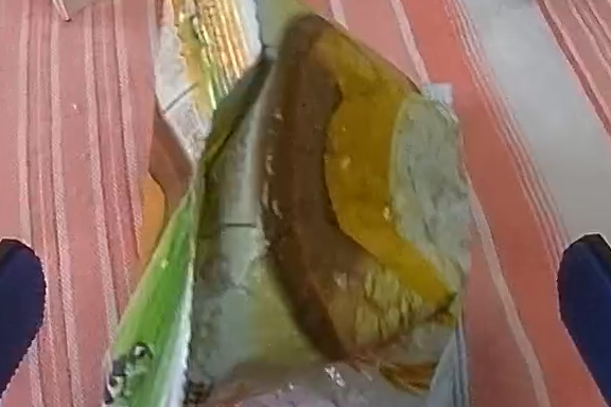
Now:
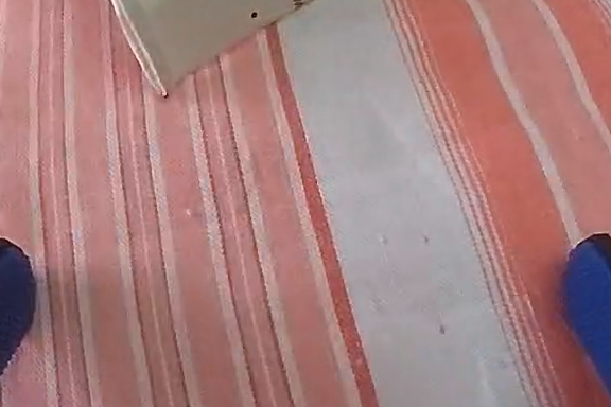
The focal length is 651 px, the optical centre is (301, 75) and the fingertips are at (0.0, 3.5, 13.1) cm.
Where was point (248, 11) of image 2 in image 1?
out of view
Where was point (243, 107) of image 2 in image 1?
[126, 32]
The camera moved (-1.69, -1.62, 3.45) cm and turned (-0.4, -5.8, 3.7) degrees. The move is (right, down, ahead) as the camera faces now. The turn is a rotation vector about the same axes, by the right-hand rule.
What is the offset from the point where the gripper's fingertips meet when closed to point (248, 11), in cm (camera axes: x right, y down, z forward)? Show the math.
Match in image 1: out of view, so can't triangulate
Estimated depth ≈ 13.7 cm
Right of the camera = (x − centre x) × depth / focal length = (248 − 301) × 13.7 / 651 = -1.1 cm
Down from the camera = (y − centre y) × depth / focal length = (11 − 75) × 13.7 / 651 = -1.3 cm
From the fingertips = (right, down, depth) − fingertips = (-1.1, -1.3, 13.7) − (0.0, 3.5, 13.1) = (-1.1, -4.8, 0.6) cm
Between the fingers? no
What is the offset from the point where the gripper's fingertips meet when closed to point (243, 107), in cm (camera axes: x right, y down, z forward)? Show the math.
Match in image 1: (126, 32)
Lens distortion: small
Without the rotation = (126, 32) rotated by (0.4, 5.8, -3.7) degrees = (192, 37)
Parallax in y = 37 − 107 = -70 px
Pixels from centre = 37 − 75 = -38 px
Depth = (focal length × move down − pixels from centre × move ahead) / parallax = (651 × (-1.62) − (-38) × 3.45) / (-70) = (-1054.62 − (-131.1)) / (-70) = -923.52 / (-70) = 13.2 cm
Right of the camera = (x − centre x) × depth / focal length = (243 − 301) × 13.2 / 651 = -1.2 cm
Down from the camera = (y − centre y) × depth / focal length = (107 − 75) × 13.2 / 651 = 0.6 cm
From the fingertips = (right, down, depth) − fingertips = (-1.2, 0.6, 13.2) − (0.0, 3.5, 13.1) = (-1.2, -2.9, 0.1) cm
Between the fingers? no
